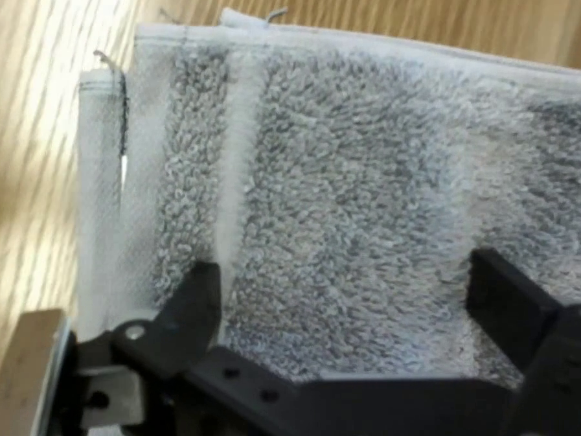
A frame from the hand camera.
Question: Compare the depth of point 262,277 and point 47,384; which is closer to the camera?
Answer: Point 47,384.

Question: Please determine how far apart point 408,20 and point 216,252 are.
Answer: 99 mm.

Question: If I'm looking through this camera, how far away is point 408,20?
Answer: 161 mm.

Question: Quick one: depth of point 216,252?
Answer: 148 mm.

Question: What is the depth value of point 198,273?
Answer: 140 mm.

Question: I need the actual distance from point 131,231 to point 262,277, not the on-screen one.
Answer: 43 mm.

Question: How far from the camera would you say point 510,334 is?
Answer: 135 mm.

